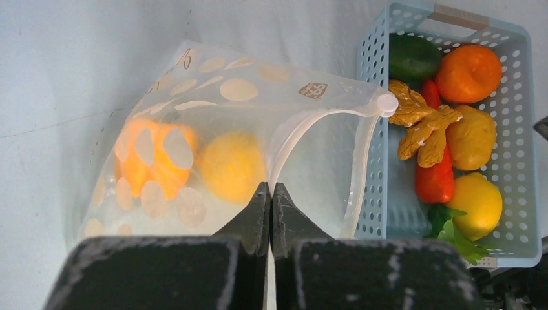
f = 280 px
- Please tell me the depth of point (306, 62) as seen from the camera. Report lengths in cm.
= 36.7
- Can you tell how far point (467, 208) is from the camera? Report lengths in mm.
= 330
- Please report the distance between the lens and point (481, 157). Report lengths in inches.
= 13.6
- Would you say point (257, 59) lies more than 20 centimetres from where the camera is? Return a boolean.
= true
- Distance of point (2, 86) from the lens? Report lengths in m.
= 0.283
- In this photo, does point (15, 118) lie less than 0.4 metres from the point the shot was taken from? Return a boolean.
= true
